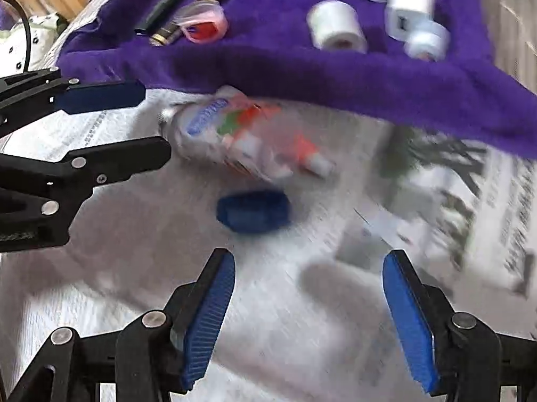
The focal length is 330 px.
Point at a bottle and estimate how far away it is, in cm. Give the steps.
Pixel: (259, 139)
Opposite edges: (239, 170), (258, 102)
Size in the image = sqrt((258 - 239)^2 + (170 - 102)^2) = 71 px
Real size ≈ 3.4 cm
Depth = focal length * real size / size in the image = 330 * 3.4 / 71 = 15.8 cm
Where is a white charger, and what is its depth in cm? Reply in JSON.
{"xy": [409, 4], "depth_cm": 17.3}
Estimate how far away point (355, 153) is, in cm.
17.0
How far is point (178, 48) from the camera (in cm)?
18.5
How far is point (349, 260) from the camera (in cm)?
14.7
